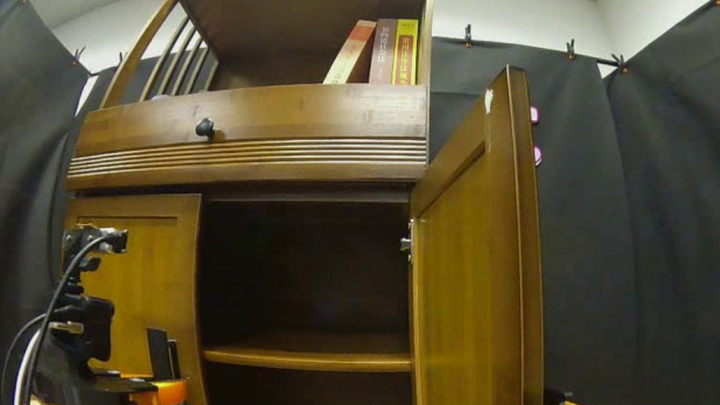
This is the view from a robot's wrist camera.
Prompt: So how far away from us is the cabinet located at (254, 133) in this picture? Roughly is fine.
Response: 47 centimetres

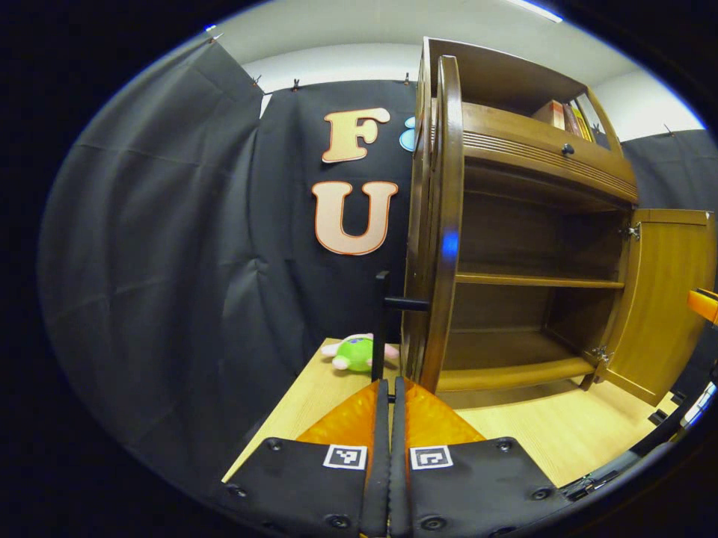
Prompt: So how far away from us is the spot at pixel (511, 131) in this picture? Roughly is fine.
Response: 28 centimetres

